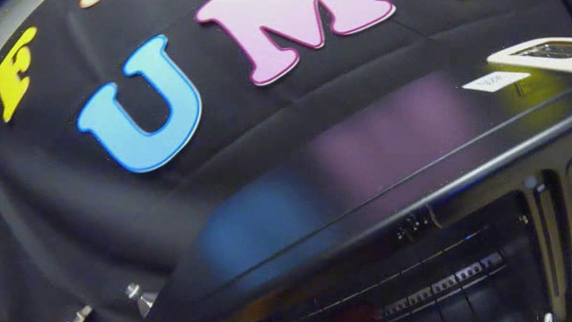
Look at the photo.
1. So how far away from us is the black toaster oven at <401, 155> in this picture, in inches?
Estimated at 5.3in.
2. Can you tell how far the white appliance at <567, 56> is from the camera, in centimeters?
Roughly 20.6cm.
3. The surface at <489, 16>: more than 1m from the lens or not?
no
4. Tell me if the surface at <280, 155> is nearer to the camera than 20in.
no
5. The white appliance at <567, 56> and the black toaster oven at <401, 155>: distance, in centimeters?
Roughly 27.5cm in a straight line.
